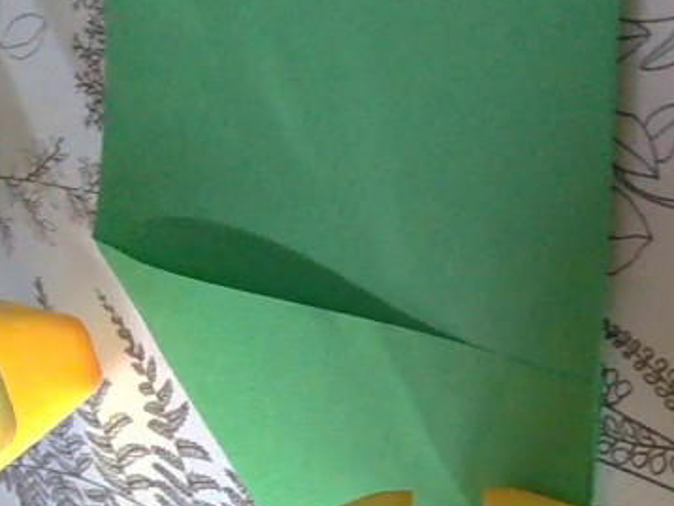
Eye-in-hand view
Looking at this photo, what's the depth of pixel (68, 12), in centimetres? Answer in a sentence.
Pixel (68, 12) appears at a camera distance of 14.8 centimetres.
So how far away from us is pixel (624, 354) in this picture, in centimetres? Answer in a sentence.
Pixel (624, 354) lies at roughly 8.0 centimetres from the camera.
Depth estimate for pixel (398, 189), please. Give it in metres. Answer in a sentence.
The camera is separated from pixel (398, 189) by 0.096 metres.
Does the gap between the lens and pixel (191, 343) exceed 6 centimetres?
yes
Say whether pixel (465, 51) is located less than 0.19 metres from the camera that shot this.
yes
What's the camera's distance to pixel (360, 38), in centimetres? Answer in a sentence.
In this image, the depth of pixel (360, 38) is roughly 9.5 centimetres.
